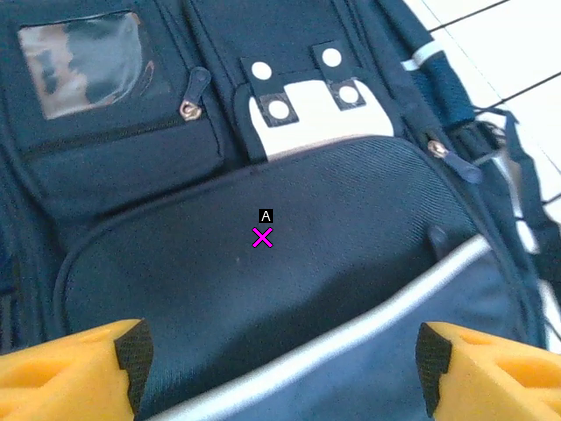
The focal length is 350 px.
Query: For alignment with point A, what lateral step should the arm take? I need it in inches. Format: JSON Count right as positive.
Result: {"right_in": -0.4}
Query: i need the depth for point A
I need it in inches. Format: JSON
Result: {"value_in": 7.1}
